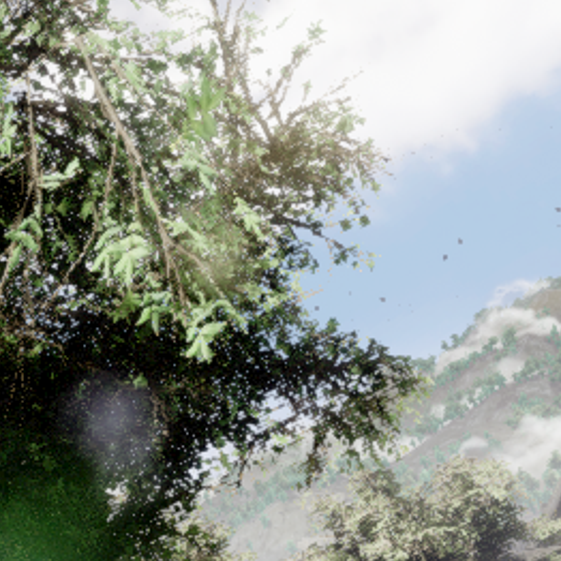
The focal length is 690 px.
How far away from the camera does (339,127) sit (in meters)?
5.05

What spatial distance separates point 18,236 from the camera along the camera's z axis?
5.61ft

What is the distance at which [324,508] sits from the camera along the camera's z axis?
25189 millimetres

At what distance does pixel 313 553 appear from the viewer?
24.9 metres

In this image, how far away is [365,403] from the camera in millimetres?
6381

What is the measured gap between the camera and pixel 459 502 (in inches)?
950

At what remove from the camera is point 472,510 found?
22866 mm
